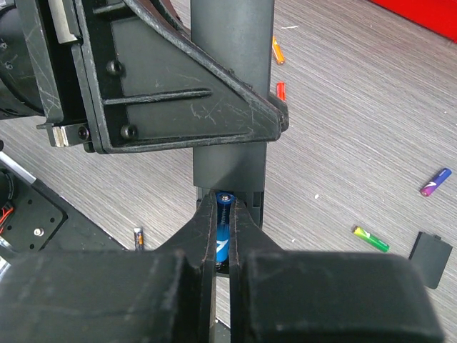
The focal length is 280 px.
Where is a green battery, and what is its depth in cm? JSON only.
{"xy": [359, 231], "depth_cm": 33.0}
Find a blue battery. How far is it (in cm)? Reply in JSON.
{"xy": [226, 199], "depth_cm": 14.2}
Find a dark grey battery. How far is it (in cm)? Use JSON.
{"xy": [430, 253], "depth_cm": 32.6}
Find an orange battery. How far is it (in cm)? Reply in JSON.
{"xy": [280, 62], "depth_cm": 37.8}
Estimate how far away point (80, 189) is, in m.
0.365
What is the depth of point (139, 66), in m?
0.130
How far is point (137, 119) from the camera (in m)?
0.137
